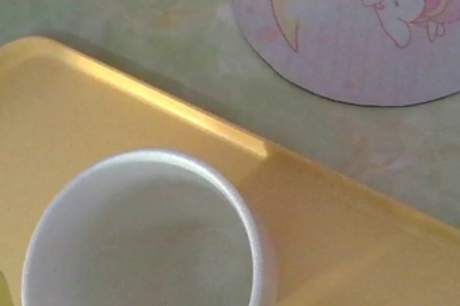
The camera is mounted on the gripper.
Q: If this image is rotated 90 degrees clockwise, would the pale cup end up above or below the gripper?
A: Above.
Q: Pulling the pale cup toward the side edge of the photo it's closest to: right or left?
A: Left.
